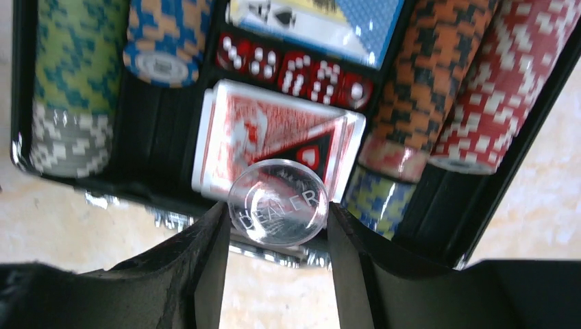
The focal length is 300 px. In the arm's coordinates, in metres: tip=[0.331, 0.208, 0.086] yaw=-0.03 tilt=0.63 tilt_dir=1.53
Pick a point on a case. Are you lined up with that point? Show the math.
Case: pixel (146, 177)
Spot straight below the gripper: (282, 207)
Error right in the image ~ -0.088 m
Error up in the image ~ 0.003 m
Image right, in the arm's axes = (cos(yaw), sin(yaw)) = (cos(-0.03), sin(-0.03)) = (1.000, -0.030)
Image up, in the arm's axes = (-sin(yaw), cos(yaw)) = (0.030, 1.000)
Move = error right * image right + error up * image up = -0.088 * (1.000, -0.030) + 0.003 * (0.030, 1.000) = (-0.088, 0.006) m
Target = tip + move = (0.331, 0.208) + (-0.088, 0.006) = (0.243, 0.214) m
Distance to move = sqrt((-0.088)**2 + 0.006**2) = 0.088 m
Lined up (within 0.02 m)? 0.088 >= 0.02, so no
